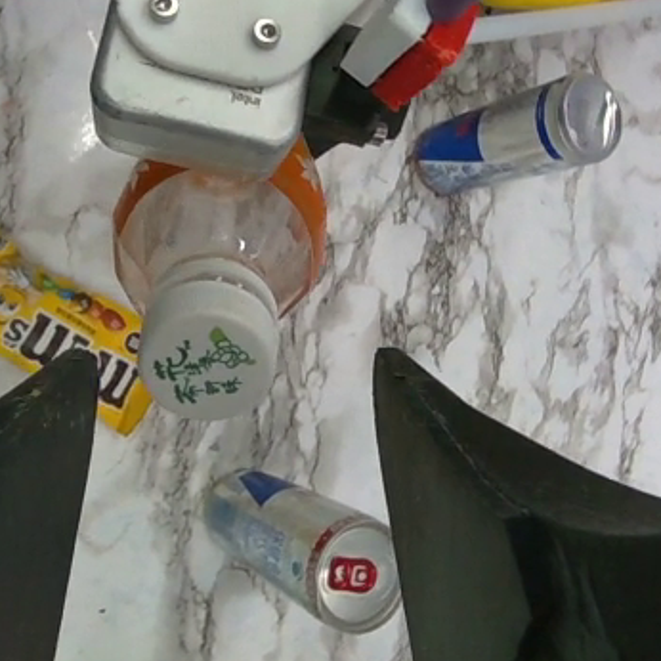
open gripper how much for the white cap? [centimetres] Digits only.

2.9

